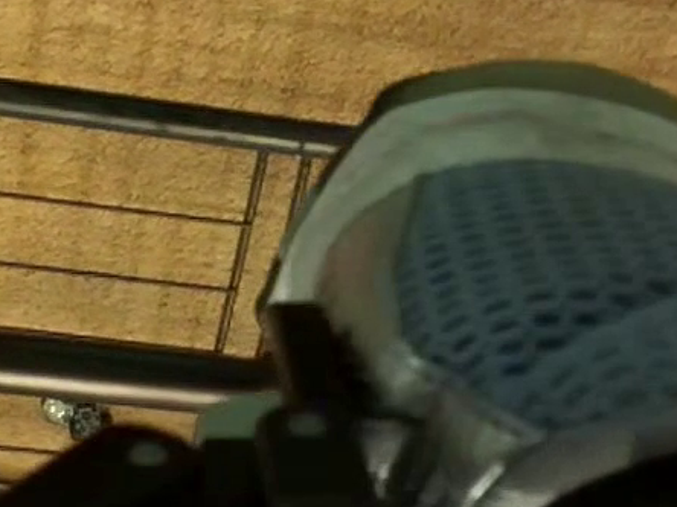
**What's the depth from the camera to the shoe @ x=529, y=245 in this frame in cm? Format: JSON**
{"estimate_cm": 15.0}

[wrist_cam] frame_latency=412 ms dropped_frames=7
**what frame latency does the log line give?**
the frame latency is 412 ms.

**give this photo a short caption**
sneaker on a dark metal rack

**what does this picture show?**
it's a close-up of a pale shoe with blue mesh, next to a dark metal rack over a tan, rough-looking surface.

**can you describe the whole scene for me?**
a pale shoe with a blue mesh upper fills the right side of the view, with dark gripper parts at the bottom close to it. on the left there's a dark metal rack with thick bars and thin wires. behind it all is a tan, textured surface.

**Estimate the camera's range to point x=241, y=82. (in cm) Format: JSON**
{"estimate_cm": 54.9}

